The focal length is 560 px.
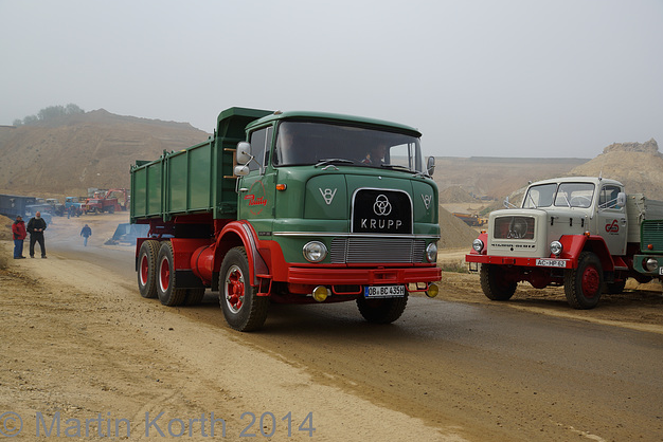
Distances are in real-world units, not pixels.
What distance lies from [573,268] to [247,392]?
7.80 meters

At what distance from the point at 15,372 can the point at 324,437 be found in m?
2.86

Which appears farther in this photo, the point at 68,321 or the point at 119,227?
the point at 119,227

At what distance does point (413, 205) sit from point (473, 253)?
18.0 feet

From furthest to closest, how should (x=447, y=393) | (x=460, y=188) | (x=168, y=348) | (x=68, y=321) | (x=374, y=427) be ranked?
(x=460, y=188), (x=68, y=321), (x=168, y=348), (x=447, y=393), (x=374, y=427)

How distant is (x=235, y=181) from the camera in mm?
8483

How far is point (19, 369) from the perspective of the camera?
4917 mm

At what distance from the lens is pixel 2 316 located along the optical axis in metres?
7.41

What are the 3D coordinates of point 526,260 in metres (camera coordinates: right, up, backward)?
(3.79, -0.77, -10.83)

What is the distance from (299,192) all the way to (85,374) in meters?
3.02

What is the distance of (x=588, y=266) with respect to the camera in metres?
10.9

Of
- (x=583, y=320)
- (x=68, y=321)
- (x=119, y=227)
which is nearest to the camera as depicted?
(x=68, y=321)

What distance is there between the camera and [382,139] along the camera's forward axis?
25.0ft

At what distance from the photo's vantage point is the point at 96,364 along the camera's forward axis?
5.37 m

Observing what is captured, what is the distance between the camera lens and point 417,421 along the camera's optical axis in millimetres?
4145

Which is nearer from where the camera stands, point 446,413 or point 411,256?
point 446,413

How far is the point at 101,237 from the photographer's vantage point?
3878 cm

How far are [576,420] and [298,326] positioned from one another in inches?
178

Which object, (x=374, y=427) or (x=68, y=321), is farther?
(x=68, y=321)

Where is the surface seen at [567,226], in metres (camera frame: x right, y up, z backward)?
(4.67, -0.12, -11.08)

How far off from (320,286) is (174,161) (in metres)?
5.04

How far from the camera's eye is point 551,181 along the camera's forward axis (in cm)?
1235

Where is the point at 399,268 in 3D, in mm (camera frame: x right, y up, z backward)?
(874, -603, -7152)
